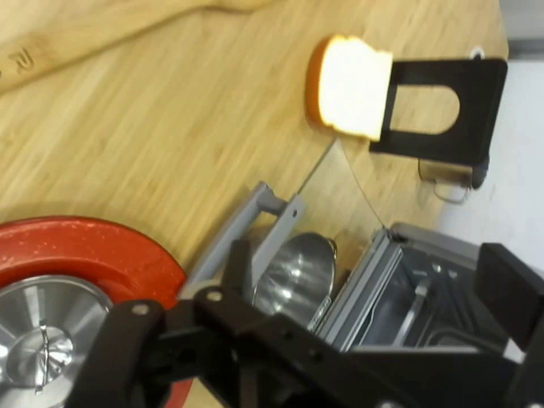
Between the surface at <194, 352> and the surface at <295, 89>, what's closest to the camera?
The surface at <194, 352>
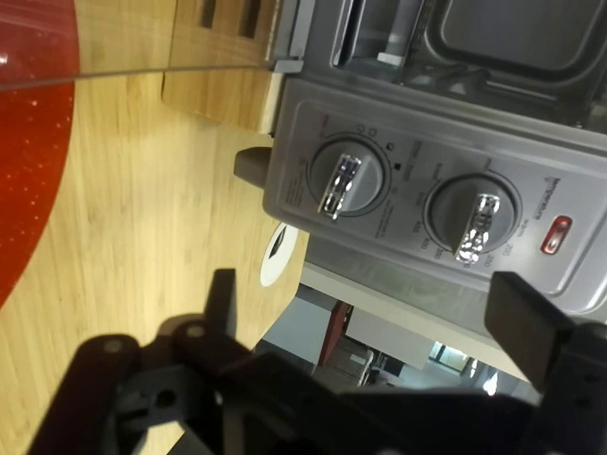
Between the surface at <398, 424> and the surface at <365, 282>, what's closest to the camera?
The surface at <398, 424>
